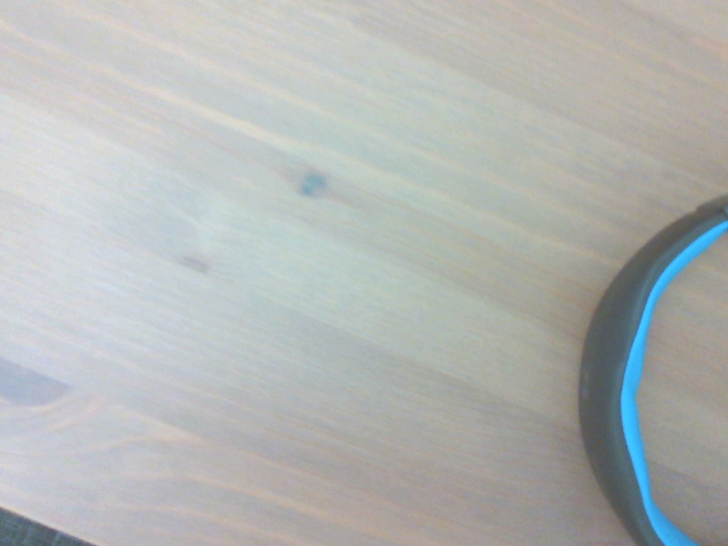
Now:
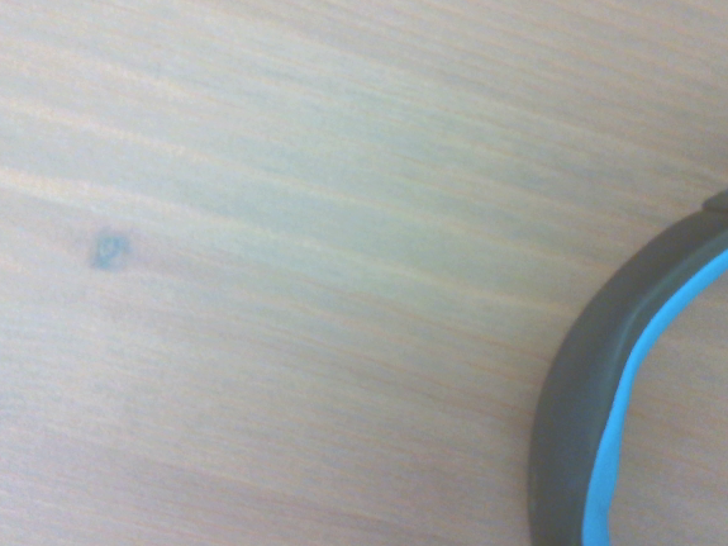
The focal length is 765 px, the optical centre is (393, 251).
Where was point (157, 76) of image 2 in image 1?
[359, 82]
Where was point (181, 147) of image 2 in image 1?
[367, 126]
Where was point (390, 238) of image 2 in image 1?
[488, 198]
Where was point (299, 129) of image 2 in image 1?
[440, 123]
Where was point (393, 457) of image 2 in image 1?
[473, 340]
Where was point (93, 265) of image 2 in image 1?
[300, 192]
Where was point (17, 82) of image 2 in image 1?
[275, 76]
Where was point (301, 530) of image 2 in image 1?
[409, 379]
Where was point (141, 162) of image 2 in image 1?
[341, 132]
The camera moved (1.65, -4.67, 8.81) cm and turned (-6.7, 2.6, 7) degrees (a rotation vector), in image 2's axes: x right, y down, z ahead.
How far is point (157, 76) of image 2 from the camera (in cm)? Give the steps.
Match in image 1: (359, 82)
Lens distortion: small
Without the rotation = (359, 82) rotated by (6.7, -2.6, -7) degrees = (296, -8)
Shift in x = 296 - 157 = 139 px
Pixels from centre = 296 - 393 = -97 px
Depth = (focal length · move right - pixels from centre · move ahead) / shift = (765 · 1.65 - (-97) · 8.81) / 139 = (1262.25 - (-854.57)) / 139 = 2116.82 / 139 = 15.2 cm
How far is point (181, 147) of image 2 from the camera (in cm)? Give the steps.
Match in image 1: (367, 126)
Lens distortion: small
Without the rotation = (367, 126) rotated by (6.7, -2.6, -7) degrees = (310, 38)
Shift in x = 310 - 181 = 129 px
Pixels from centre = 310 - 393 = -83 px
Depth = (focal length · move right - pixels from centre · move ahead) / shift = (765 · 1.65 - (-83) · 8.81) / 129 = (1262.25 - (-731.23)) / 129 = 1993.48 / 129 = 15.5 cm
